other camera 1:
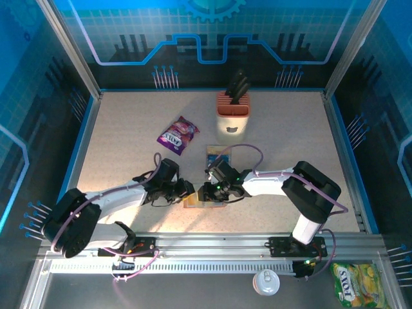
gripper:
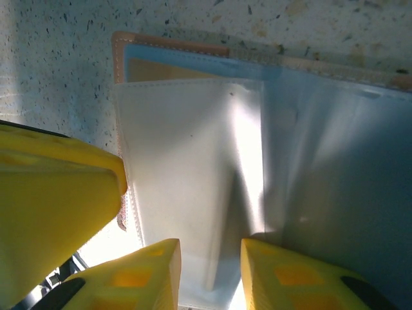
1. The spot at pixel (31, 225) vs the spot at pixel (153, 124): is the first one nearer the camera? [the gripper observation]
Yes.
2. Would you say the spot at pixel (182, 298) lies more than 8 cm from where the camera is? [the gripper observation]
Yes.
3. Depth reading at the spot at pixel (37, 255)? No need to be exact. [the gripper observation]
~6 cm.
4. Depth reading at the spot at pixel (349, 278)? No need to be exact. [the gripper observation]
~6 cm.
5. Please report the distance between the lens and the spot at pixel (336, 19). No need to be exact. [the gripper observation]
~6 cm.
